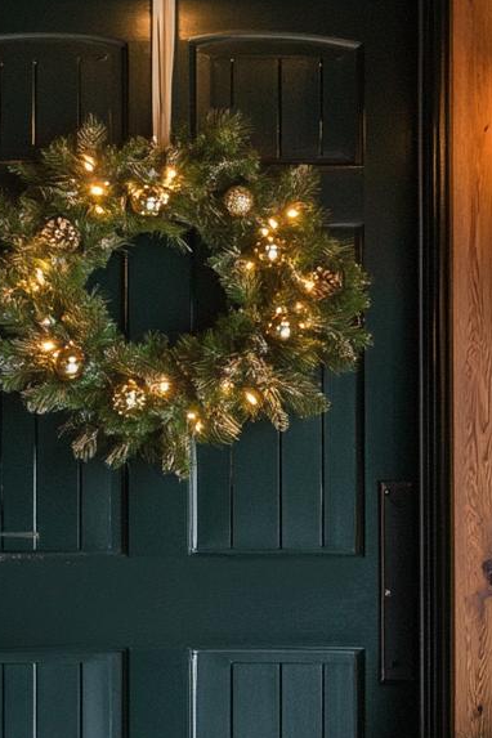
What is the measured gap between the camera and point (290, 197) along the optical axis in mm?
2832

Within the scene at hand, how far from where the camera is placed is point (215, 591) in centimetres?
297

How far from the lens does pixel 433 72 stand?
2.97 metres

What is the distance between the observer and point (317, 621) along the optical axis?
2976 mm

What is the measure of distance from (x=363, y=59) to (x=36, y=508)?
1053 millimetres

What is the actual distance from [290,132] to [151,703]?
1.11 m

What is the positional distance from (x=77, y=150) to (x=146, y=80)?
242 mm

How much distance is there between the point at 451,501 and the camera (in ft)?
9.40

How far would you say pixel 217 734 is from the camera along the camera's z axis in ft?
9.71

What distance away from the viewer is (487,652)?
9.30 ft

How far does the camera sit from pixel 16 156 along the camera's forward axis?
9.82 ft

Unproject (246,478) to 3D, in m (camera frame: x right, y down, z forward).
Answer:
(0.00, 0.21, 2.99)

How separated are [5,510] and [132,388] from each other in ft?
1.35

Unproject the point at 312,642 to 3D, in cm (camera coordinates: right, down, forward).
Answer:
(12, 51, 298)

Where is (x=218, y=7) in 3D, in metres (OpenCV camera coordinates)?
(-0.05, -0.69, 3.03)

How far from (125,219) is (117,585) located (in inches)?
27.1

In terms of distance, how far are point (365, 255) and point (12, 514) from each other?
0.83 metres

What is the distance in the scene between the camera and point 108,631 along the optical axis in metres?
2.96
